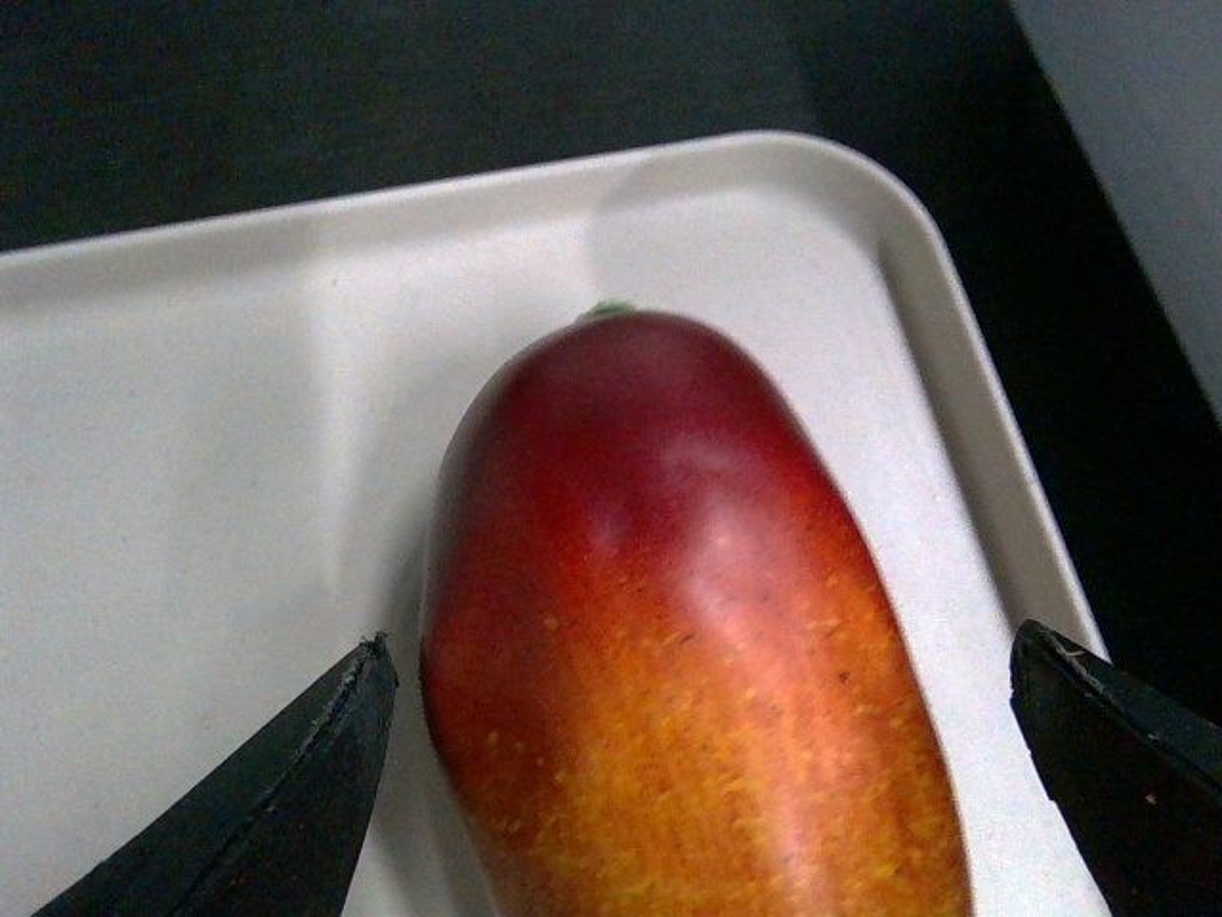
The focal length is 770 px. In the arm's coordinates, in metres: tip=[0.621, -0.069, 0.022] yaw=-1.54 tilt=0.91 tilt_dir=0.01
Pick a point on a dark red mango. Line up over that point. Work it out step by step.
Dark red mango: pixel (678, 648)
Where the gripper would land: (696, 649)
Error right in the picture ≈ -0.004 m
Error up in the picture ≈ -0.003 m
Picture right, in the arm's axes = (cos(yaw), sin(yaw)) = (cos(-1.54), sin(-1.54)) = (0.031, -1.000)
Picture up, in the arm's axes = (-sin(yaw), cos(yaw)) = (1.000, 0.031)
Move = error right × picture right + error up × picture up = -0.004 × (0.031, -1.000) + (-0.003) × (1.000, 0.031) = (-0.003, 0.004) m
Goal = tip + move = (0.621, -0.069) + (-0.003, 0.004) = (0.618, -0.065) m
Distance to move = √((-0.003)² + 0.004²) = 0.005 m
Lined up to begin with (within 0.02 m)? 0.005 < 0.02, so yes
